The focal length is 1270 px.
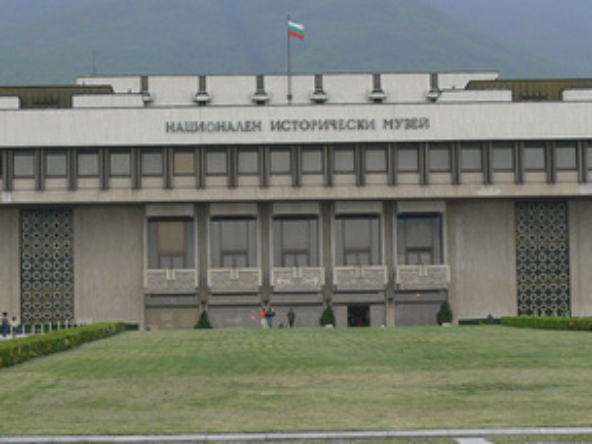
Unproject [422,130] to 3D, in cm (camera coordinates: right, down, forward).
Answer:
(729, -527, 7315)

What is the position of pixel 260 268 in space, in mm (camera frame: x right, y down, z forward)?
(-2102, 2707, 74415)

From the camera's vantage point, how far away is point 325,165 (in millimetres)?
73472

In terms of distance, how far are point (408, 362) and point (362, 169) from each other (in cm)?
3951

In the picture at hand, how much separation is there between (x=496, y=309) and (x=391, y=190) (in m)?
9.52

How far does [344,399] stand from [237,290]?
49.7 m

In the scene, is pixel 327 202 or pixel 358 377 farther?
pixel 327 202

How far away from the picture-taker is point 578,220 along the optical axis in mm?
75190

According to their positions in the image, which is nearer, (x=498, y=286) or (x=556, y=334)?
(x=556, y=334)

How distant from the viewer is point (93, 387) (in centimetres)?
2815

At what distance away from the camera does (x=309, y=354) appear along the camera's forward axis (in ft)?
128

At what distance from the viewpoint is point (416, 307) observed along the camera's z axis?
2956 inches

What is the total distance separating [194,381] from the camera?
2934 centimetres

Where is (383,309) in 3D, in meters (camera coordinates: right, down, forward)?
(5.13, 5.12, 74.47)

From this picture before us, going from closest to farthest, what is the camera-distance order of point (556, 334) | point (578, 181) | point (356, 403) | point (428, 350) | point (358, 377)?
1. point (356, 403)
2. point (358, 377)
3. point (428, 350)
4. point (556, 334)
5. point (578, 181)

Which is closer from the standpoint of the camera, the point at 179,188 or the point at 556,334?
the point at 556,334

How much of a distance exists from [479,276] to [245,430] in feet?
184

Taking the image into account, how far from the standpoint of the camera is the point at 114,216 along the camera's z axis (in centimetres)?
7556

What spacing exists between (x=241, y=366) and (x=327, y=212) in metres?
41.9

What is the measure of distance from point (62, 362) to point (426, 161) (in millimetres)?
39560

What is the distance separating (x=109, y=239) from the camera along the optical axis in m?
75.3

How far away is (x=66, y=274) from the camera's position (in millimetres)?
75046

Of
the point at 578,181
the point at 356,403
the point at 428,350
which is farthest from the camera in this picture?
the point at 578,181
